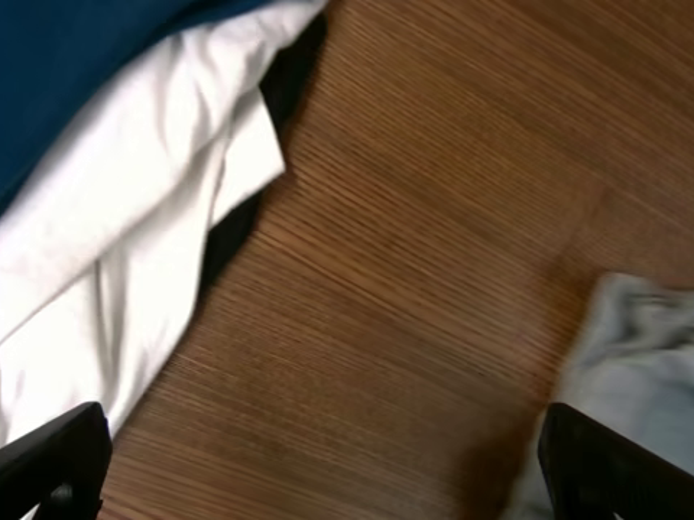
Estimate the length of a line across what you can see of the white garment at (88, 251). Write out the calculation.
Actual size ≈ 7.2 cm
Opposite edges: (20, 193), (182, 331)
Apparent size = √((182 − 20)² + (331 − 193)²) = 213 px
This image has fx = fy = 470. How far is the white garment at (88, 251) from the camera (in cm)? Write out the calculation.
Depth = focal length × actual size ÷ apparent size = 470 × 7.2 ÷ 213 = 15.9 cm
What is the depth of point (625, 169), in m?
0.21
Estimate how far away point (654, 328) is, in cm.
22.6
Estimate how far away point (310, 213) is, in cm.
19.3
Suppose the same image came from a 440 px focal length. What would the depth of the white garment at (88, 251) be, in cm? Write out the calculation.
Depth = focal length × actual size ÷ apparent size = 440 × 7.2 ÷ 213 = 14.9 cm
